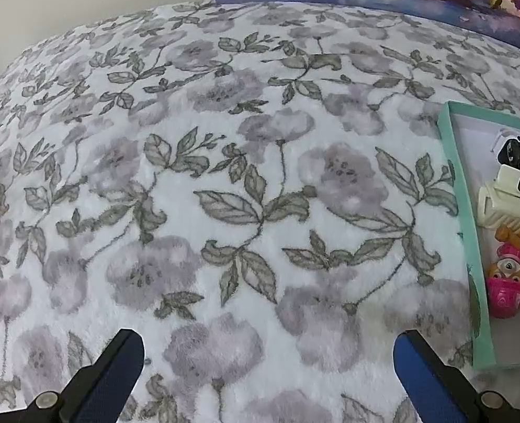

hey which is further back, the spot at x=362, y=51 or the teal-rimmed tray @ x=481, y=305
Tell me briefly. The spot at x=362, y=51 sits farther back.
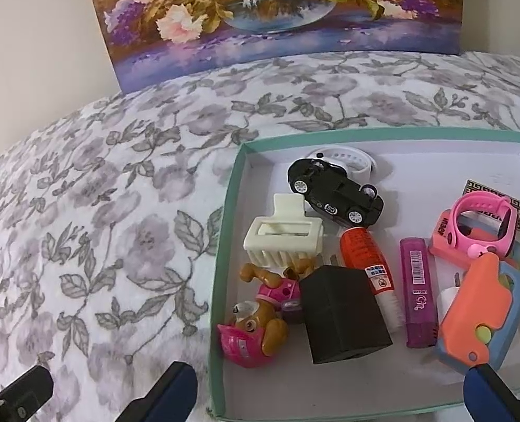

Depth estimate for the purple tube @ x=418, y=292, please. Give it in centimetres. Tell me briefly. It's about 18.5 centimeters away.
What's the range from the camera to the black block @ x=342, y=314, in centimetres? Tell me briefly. Roughly 15.8 centimeters.
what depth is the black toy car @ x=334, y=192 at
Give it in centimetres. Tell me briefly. It's about 22.6 centimeters away.
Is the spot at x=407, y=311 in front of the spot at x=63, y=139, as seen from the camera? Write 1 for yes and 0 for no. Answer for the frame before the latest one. 1
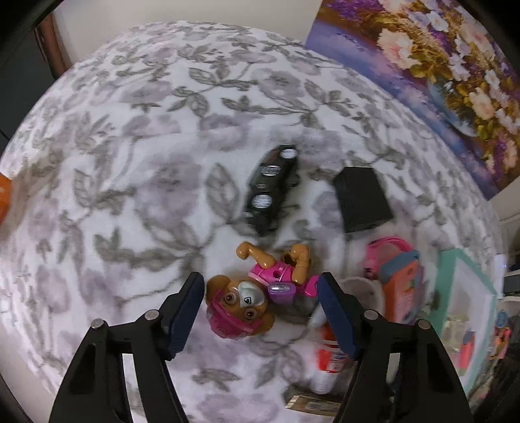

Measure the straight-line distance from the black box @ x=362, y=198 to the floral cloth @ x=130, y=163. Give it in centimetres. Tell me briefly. That's roughly 20.4 centimeters.
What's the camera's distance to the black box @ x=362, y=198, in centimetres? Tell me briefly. About 14.3 centimeters.
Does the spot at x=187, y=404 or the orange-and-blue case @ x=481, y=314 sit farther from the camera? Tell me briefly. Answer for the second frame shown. The orange-and-blue case @ x=481, y=314 is further away.
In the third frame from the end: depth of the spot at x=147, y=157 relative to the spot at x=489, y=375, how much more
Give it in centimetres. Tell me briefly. Looks like 12.4 centimeters.
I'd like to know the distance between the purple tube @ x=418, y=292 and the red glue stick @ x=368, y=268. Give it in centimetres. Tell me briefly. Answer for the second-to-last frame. 3.8 centimeters or so.
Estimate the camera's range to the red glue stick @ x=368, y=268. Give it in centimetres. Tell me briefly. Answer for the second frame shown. Depth: 19.6 centimeters.
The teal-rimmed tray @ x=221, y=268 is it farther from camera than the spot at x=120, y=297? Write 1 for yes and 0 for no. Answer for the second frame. 0
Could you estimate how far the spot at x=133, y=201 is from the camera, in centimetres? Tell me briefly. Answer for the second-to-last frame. Maybe 33.7 centimeters.
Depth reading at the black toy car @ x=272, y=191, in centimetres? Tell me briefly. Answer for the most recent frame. Somewhere near 12.9 centimeters.
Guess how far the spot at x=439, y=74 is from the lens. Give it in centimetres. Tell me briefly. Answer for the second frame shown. Maybe 37.5 centimeters.
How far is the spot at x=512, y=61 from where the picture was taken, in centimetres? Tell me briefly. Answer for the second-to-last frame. Looks like 39.1 centimeters.
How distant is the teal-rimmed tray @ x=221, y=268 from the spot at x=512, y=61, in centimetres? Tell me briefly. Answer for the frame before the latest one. It's about 57.3 centimeters.
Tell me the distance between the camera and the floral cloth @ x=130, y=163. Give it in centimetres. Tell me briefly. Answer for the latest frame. It's 14.9 centimeters away.
